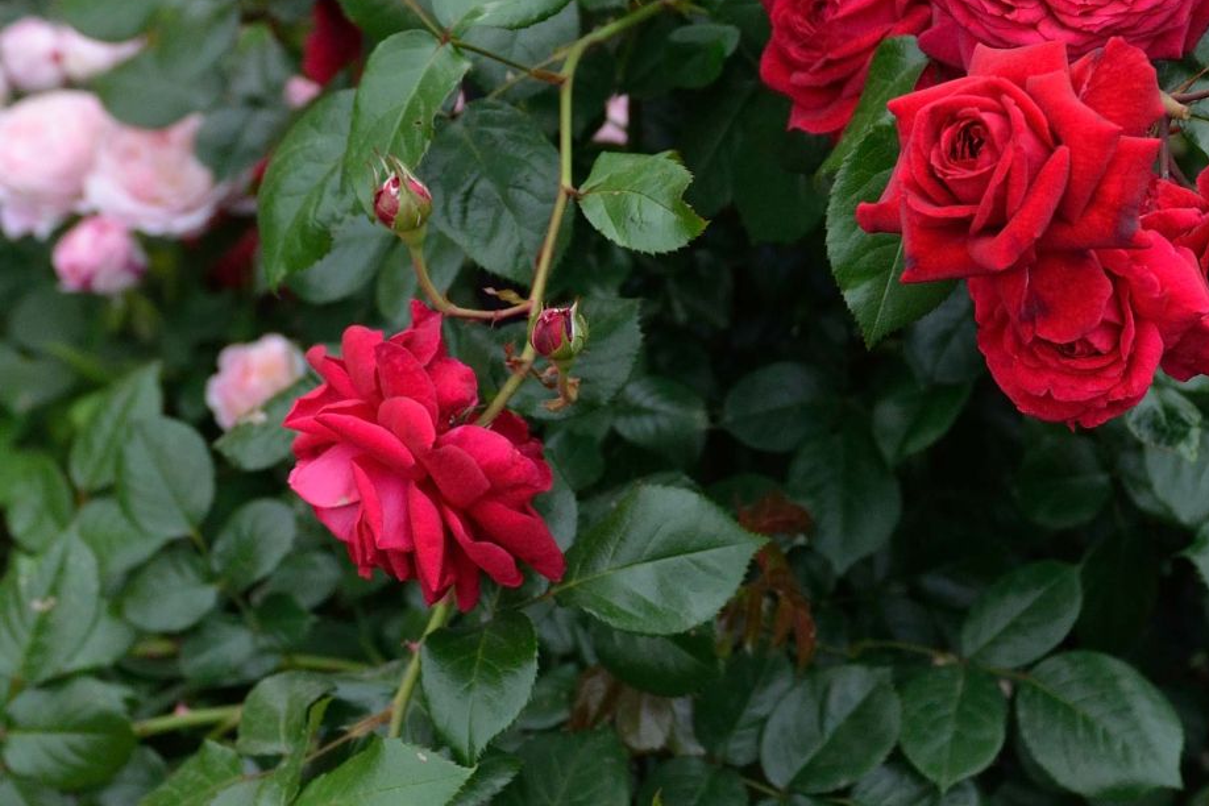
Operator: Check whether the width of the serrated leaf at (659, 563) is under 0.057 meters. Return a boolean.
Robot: True
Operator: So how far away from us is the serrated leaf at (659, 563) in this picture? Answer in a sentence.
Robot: The camera depth at the serrated leaf at (659, 563) is 0.681 meters.
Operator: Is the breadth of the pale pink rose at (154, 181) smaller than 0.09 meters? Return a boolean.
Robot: True
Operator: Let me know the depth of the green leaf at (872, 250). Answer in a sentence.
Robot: The z-distance from the camera to the green leaf at (872, 250) is 0.645 meters.
